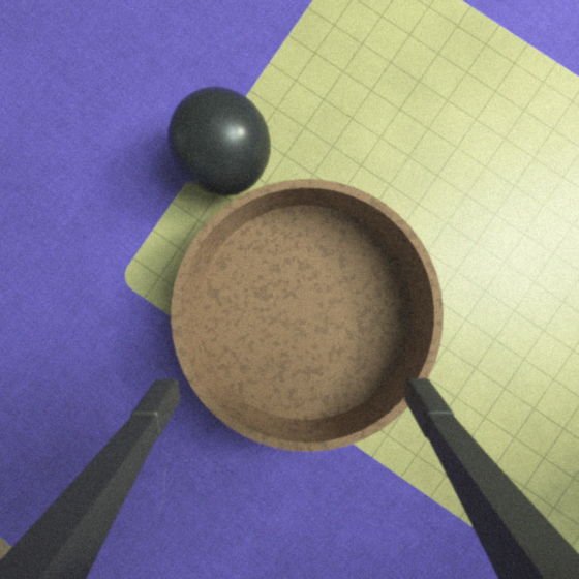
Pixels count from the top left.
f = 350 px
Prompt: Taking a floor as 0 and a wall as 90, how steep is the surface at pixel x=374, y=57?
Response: 0°

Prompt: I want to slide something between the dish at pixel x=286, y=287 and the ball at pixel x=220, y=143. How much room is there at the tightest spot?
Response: 0.2 in

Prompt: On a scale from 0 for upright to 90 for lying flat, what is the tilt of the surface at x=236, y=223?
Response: 4°

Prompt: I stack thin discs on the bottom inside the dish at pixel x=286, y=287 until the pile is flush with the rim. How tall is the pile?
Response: 1.2 in

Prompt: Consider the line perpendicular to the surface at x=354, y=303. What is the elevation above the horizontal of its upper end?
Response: 90°

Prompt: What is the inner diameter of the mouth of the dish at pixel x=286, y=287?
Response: 5.4 in

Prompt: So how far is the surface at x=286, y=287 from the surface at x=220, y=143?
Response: 3.6 in

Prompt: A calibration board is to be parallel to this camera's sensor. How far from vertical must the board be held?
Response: 88°

